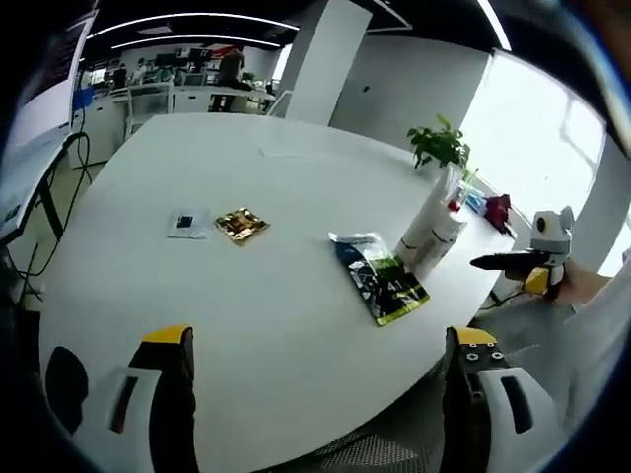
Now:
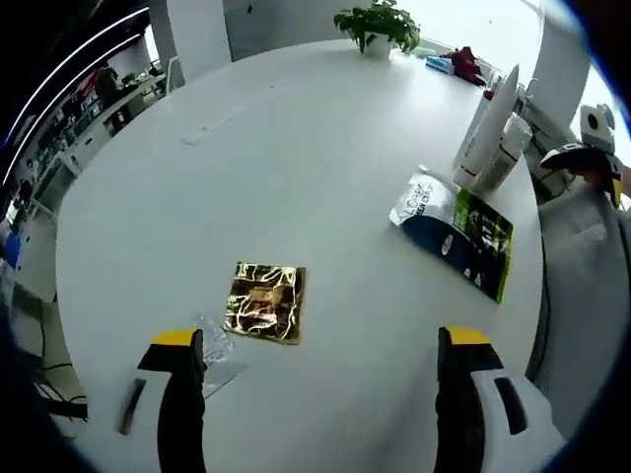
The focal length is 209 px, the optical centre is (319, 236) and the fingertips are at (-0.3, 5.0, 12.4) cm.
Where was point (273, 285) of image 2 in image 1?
[251, 220]
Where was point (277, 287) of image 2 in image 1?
[253, 221]
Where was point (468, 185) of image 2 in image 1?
[404, 256]
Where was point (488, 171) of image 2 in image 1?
[419, 248]
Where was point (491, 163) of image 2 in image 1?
[423, 241]
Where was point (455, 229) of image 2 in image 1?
[368, 264]
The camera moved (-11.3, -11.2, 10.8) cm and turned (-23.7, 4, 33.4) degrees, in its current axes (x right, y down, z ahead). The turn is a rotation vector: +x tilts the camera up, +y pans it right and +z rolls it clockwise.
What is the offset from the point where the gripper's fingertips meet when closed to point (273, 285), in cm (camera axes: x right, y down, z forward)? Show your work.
Same point in image 1: (251, 220)
Lens distortion: small
Corrected for the turn = (251, 220) rotated by (23.7, -4, -33.4) degrees = (205, 181)
Shift in y = 181 - 285 = -104 px
Pixels from centre = 181 - 236 = -55 px
Depth = (focal length × move down - pixels from centre × move ahead) / shift = (209 × (-11.2) - (-55) × 10.8) / (-104) = (-2340.8 - (-594)) / (-104) = -1746.8 / (-104) = 16.8 cm
Right of the camera ≈ -3.9 cm
Down from the camera ≈ 4.1 cm
Offset = (right, down, depth) - fingertips = (-3.9, 4.1, 16.8) - (-0.3, 5.0, 12.4) = (-3.6, -0.9, 4.4) cm
Between the fingers? no
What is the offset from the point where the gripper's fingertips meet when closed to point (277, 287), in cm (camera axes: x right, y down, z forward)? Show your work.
Same point in image 1: (253, 221)
Lens distortion: small
Corrected for the turn = (253, 221) rotated by (23.7, -4, -33.4) degrees = (208, 180)
Shift in y = 180 - 287 = -107 px
Pixels from centre = 180 - 236 = -56 px
Depth = (focal length × move down - pixels from centre × move ahead) / shift = (209 × (-11.2) - (-56) × 10.8) / (-107) = (-2340.8 - (-604.8)) / (-107) = -1736 / (-107) = 16.2 cm
Right of the camera ≈ -3.4 cm
Down from the camera ≈ 4.1 cm
Offset = (right, down, depth) - fingertips = (-3.4, 4.1, 16.2) - (-0.3, 5.0, 12.4) = (-3.1, -0.9, 3.8) cm
Between the fingers? no
